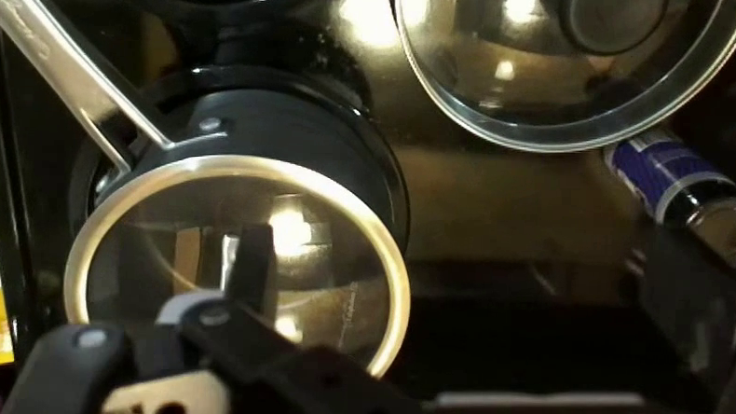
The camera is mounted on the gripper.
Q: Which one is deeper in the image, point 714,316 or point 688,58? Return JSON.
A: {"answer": "point 688,58"}
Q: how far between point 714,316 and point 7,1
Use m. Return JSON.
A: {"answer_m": 0.285}
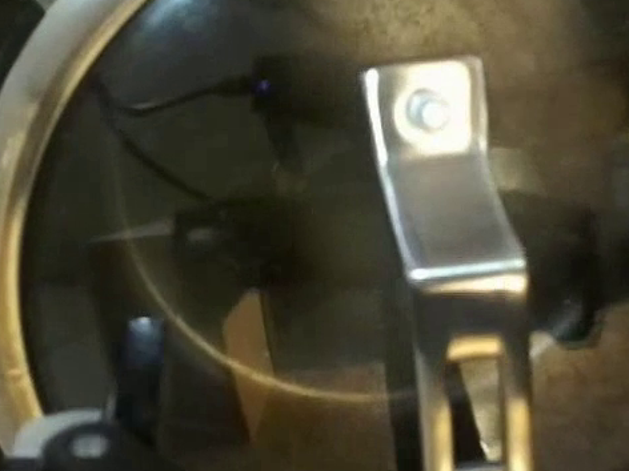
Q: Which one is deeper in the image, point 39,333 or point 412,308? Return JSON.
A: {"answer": "point 39,333"}
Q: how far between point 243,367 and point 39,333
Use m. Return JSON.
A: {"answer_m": 0.109}
